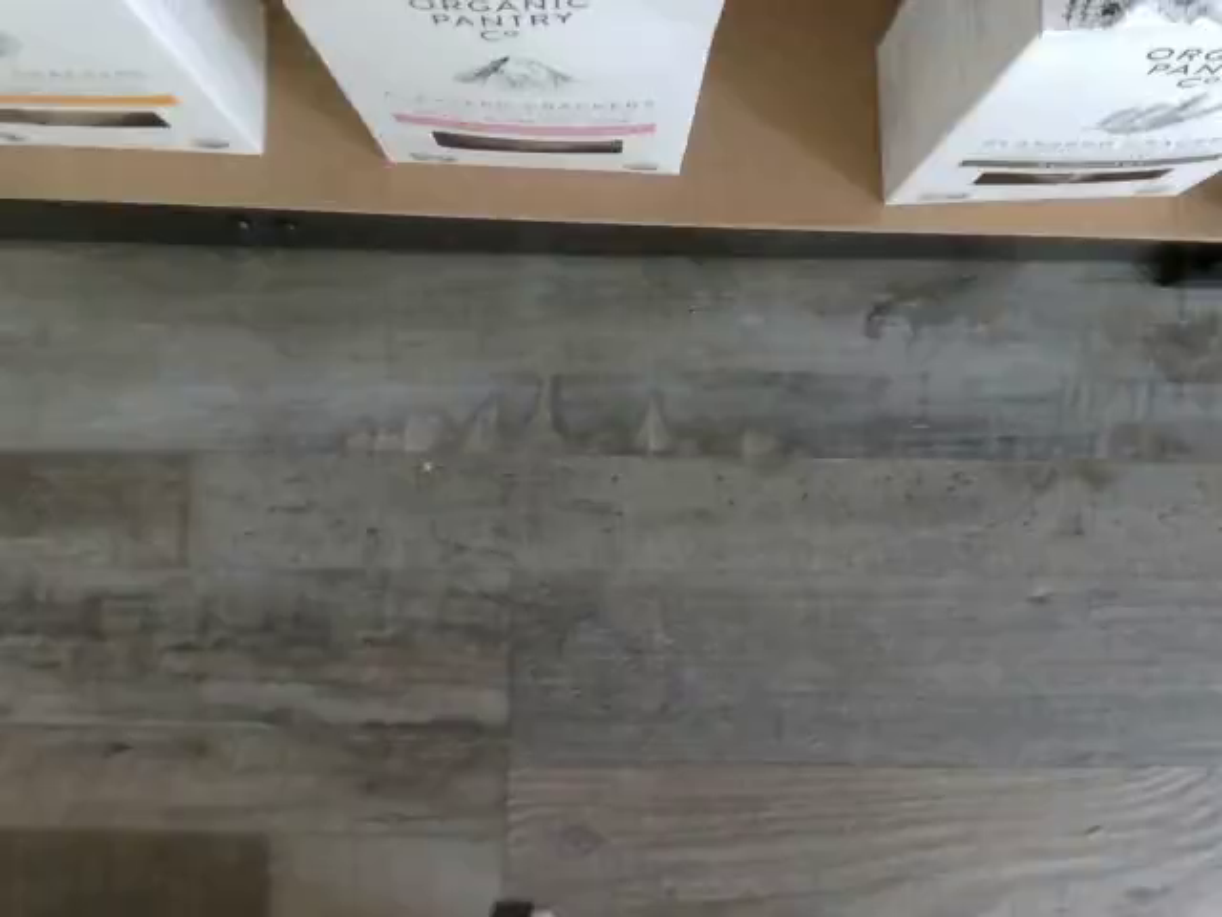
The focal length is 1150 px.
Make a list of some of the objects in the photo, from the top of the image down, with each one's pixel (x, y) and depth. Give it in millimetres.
1. white cracker box: [178, 75]; 388 mm
2. white cracker box: [596, 85]; 369 mm
3. white cracker box: [982, 100]; 346 mm

